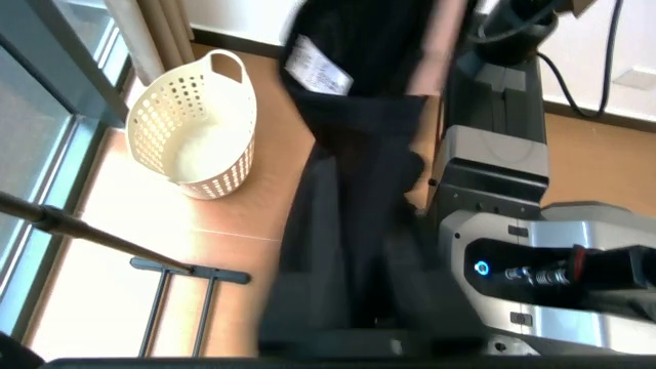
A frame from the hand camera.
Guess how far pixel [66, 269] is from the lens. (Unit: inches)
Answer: 44.2 inches
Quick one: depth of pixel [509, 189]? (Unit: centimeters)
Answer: 46.1 centimeters
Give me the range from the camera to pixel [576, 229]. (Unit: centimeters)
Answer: 40.7 centimeters
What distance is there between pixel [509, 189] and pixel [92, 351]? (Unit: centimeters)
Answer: 127.0 centimeters
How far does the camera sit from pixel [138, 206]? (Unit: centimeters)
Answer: 123.3 centimeters
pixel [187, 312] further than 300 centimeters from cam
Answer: no
